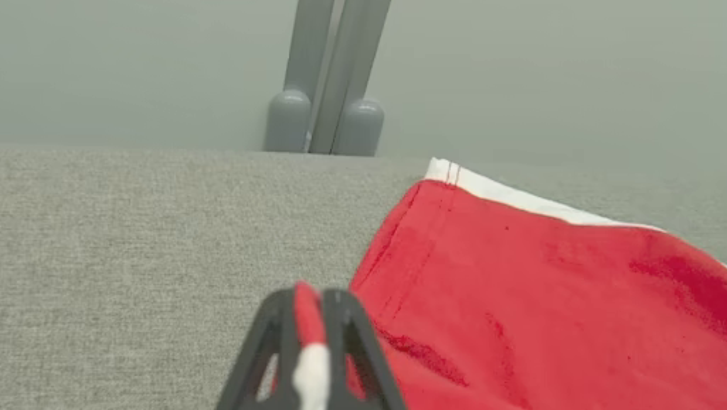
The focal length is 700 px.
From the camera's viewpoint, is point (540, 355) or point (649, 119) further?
point (649, 119)

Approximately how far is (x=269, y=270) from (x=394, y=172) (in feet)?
0.37

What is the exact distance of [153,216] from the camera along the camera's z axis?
0.29m

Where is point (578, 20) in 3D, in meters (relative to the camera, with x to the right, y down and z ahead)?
(0.190, -0.163, 0.662)

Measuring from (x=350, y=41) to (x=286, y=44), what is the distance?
2.20 inches

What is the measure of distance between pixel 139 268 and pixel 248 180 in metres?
0.09

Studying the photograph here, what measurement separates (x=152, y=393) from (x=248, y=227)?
0.319ft

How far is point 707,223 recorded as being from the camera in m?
0.39

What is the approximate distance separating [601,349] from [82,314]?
0.646 ft

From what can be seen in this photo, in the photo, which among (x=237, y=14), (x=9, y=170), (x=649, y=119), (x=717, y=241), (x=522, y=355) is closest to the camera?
(x=522, y=355)

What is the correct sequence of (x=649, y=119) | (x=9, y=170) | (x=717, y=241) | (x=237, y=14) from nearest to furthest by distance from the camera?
(x=9, y=170)
(x=717, y=241)
(x=237, y=14)
(x=649, y=119)

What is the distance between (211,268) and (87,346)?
6.0 centimetres

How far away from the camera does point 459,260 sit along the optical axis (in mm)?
303

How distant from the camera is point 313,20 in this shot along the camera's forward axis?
0.61 meters

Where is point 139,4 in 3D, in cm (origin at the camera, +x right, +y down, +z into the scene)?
(-18.0, -16.1, 56.2)

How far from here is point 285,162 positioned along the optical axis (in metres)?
0.35

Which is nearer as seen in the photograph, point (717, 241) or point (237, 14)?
point (717, 241)

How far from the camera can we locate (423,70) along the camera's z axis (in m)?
0.66

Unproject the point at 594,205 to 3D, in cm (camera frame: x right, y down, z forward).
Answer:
(12.0, 0.1, 38.0)

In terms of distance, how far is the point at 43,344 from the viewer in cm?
21.7

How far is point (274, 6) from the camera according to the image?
1.947 feet

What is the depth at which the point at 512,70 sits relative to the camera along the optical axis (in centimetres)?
68.1

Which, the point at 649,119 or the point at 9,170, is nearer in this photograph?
the point at 9,170
